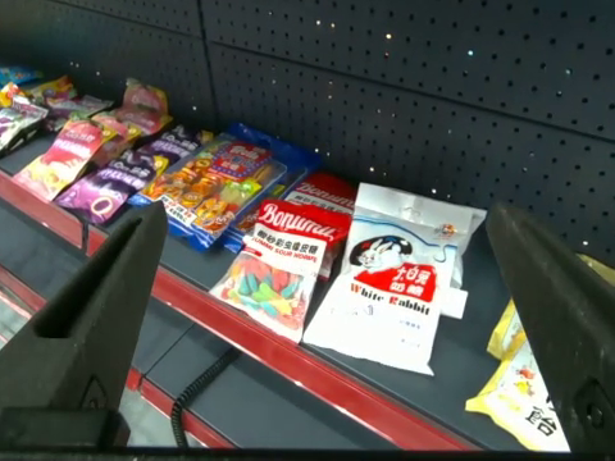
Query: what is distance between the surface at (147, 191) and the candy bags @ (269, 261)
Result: 22.3 cm
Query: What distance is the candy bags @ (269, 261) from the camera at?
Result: 52.1 cm
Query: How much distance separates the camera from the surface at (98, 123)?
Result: 72.2 cm
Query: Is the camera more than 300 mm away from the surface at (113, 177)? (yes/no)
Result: Yes
